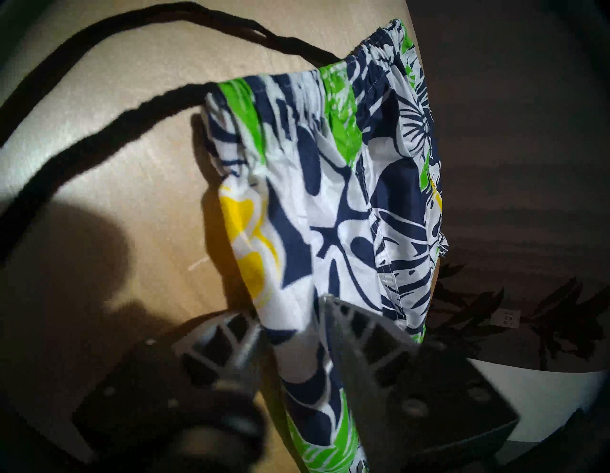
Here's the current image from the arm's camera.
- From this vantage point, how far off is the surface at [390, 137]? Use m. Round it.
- roughly 0.17 m
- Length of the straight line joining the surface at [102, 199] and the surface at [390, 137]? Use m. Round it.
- roughly 0.18 m
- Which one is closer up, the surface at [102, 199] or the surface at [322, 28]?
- the surface at [102, 199]
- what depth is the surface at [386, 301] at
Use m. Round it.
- roughly 0.23 m
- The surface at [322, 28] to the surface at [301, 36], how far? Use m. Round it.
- roughly 0.03 m
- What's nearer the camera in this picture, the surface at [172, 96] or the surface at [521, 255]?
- the surface at [172, 96]
